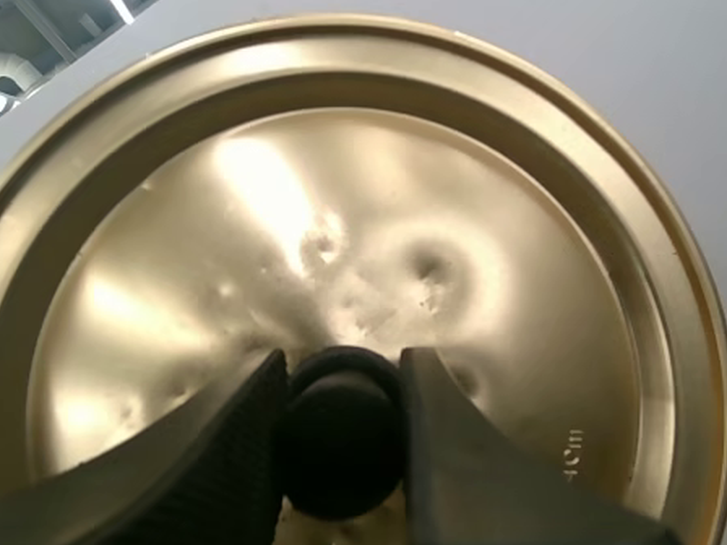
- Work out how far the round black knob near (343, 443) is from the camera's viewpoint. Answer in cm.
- 11.8 cm, roughly.
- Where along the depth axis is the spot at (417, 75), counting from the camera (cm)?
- It's roughly 14.9 cm from the lens.
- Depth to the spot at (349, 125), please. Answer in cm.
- Roughly 15.8 cm from the viewpoint.
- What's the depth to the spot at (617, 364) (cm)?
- Depth: 15.3 cm.
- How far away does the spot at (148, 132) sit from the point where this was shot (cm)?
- 15.2 cm from the camera.
